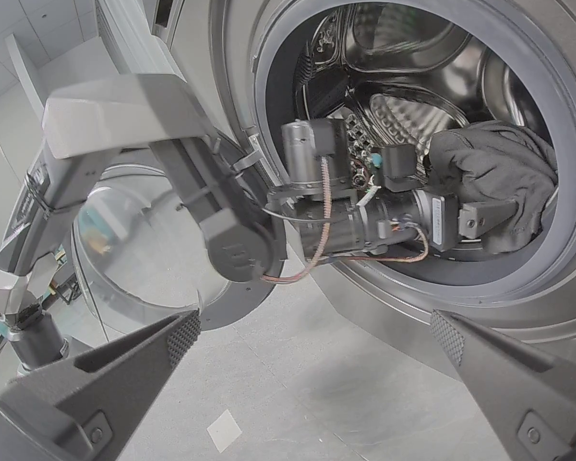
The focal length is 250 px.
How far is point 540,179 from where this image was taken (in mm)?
161

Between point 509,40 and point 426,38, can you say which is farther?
point 426,38

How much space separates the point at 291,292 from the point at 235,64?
0.729 meters

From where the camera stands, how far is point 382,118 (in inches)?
18.71

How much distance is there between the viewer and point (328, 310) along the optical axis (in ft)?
2.318

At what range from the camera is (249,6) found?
158 millimetres

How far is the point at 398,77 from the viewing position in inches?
14.61

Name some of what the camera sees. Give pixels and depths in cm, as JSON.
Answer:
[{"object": "open door", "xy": [126, 242], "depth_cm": 40.0}]

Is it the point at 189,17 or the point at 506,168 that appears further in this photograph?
the point at 189,17

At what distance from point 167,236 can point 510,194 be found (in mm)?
464

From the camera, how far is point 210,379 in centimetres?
71.4

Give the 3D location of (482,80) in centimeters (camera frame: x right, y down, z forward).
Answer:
(28.1, -20.8, 25.4)

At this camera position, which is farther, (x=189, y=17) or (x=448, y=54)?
(x=448, y=54)

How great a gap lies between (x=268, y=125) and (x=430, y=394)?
21.79 inches

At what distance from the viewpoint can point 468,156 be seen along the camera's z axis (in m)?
0.212

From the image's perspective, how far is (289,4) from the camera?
129 millimetres

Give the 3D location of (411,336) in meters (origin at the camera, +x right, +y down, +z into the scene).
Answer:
(0.207, 0.190, 0.393)

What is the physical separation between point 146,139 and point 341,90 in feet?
1.396
